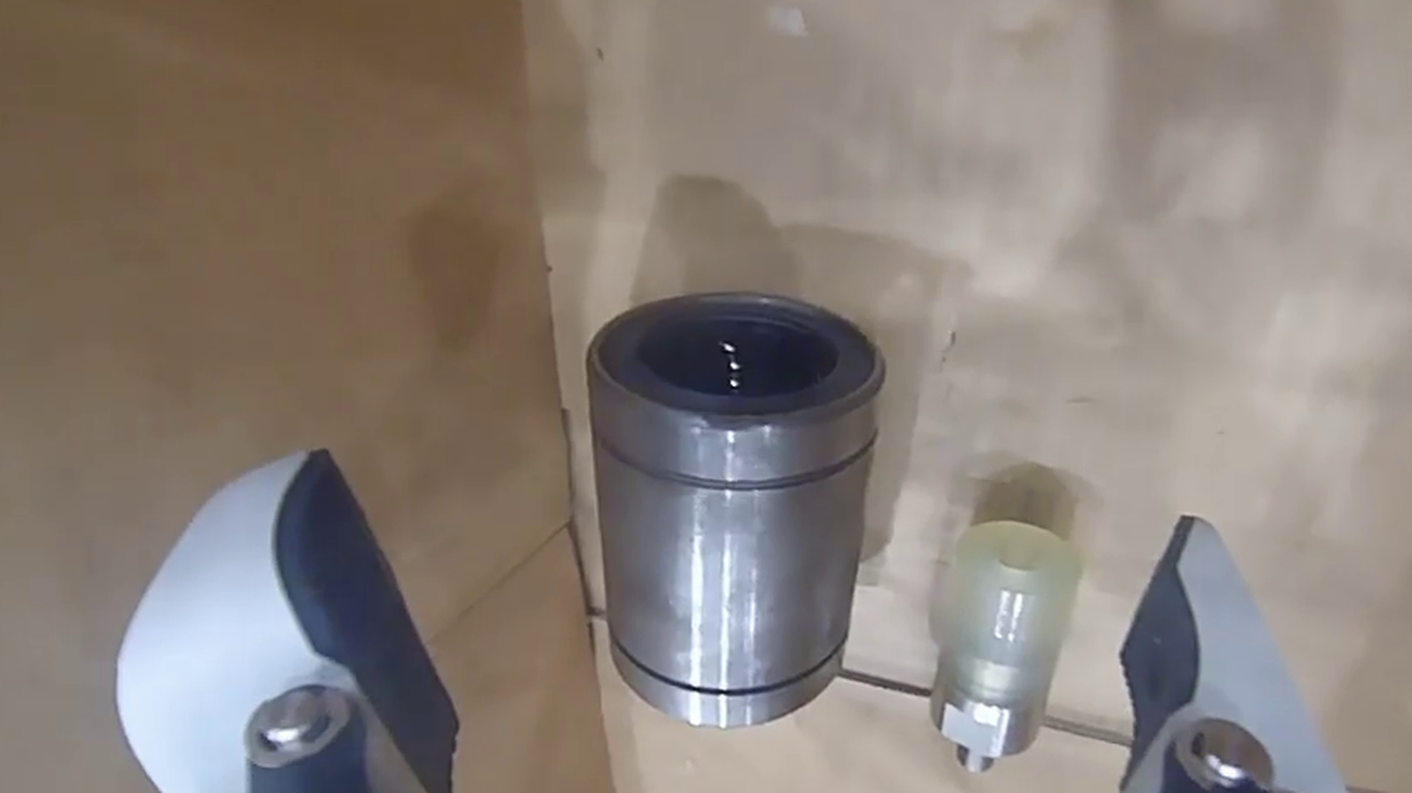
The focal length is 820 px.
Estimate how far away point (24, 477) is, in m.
0.096
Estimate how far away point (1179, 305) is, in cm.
14.2
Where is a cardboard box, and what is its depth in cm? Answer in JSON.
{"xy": [99, 194], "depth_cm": 9.7}
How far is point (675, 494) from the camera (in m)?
0.127
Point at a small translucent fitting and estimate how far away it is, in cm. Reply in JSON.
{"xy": [1005, 644], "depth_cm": 16.5}
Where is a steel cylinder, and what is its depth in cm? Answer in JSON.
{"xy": [731, 535], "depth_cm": 12.9}
